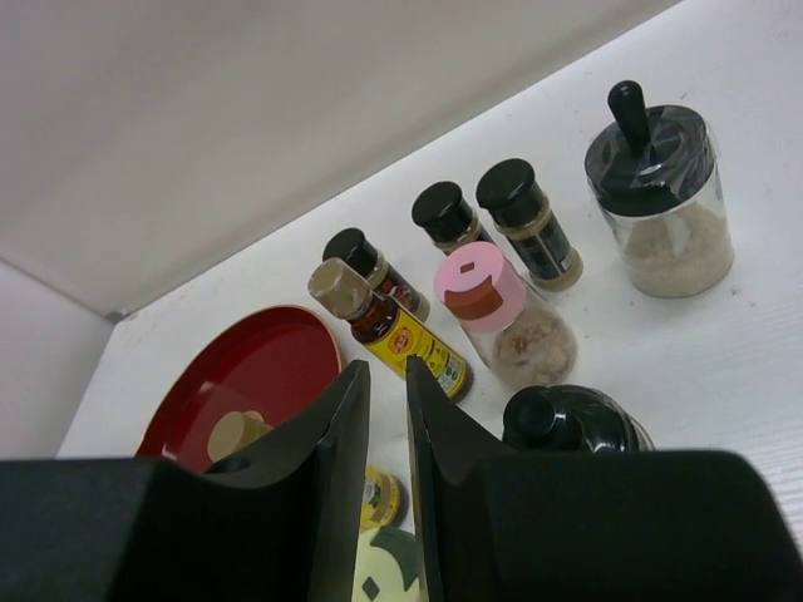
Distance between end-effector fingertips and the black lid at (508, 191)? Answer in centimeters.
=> 20.1
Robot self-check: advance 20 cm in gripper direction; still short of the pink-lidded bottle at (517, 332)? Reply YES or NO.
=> NO.
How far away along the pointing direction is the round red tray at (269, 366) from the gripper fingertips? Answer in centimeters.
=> 21.5
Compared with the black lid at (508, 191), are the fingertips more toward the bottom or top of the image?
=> Bottom.
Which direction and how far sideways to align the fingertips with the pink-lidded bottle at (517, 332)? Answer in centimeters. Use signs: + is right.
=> 7.5
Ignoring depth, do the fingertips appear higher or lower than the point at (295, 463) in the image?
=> Higher.
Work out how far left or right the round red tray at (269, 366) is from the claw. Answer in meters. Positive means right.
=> -0.140
